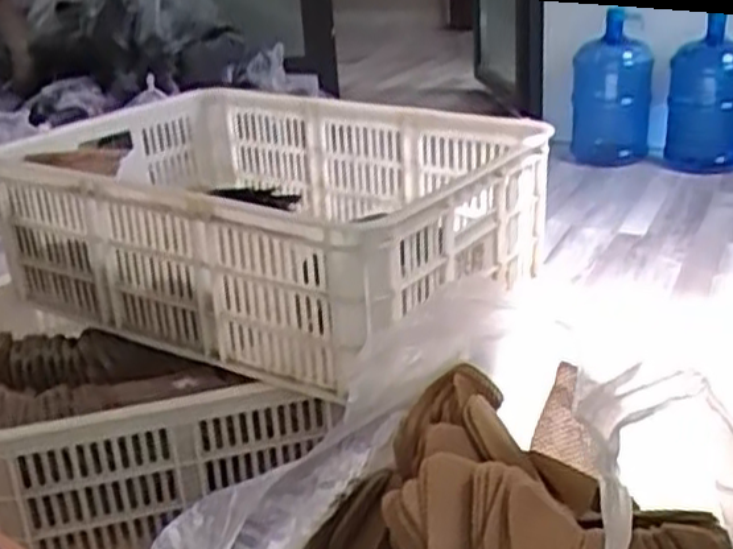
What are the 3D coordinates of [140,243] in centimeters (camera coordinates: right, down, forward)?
(-26.5, -3.6, 109.5)

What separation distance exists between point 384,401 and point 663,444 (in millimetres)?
299

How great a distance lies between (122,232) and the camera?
3.644 feet

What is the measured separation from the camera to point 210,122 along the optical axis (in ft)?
5.25

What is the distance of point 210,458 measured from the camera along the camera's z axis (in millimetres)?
1072

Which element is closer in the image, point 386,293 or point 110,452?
point 386,293

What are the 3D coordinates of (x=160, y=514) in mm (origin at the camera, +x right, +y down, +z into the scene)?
(-239, 278, 1082)

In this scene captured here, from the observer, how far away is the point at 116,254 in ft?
3.70

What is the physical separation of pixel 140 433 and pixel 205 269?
7.83 inches

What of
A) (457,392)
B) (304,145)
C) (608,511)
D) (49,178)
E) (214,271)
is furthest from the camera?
(304,145)

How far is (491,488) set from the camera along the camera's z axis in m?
0.76

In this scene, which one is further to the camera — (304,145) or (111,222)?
(304,145)

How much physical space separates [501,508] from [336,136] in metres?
0.86

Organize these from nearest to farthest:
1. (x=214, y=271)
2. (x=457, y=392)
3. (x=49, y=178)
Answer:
(x=457, y=392), (x=214, y=271), (x=49, y=178)

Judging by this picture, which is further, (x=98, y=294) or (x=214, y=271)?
(x=98, y=294)

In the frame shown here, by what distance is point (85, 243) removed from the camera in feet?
3.83

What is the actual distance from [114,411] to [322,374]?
25.4 centimetres

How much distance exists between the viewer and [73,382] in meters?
1.18

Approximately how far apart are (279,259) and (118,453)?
11.77 inches

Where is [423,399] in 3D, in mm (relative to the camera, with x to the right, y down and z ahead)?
(56, 123, 906)

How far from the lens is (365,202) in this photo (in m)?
1.52

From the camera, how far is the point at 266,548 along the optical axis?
73.1cm

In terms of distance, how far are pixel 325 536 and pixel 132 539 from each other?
0.36 metres
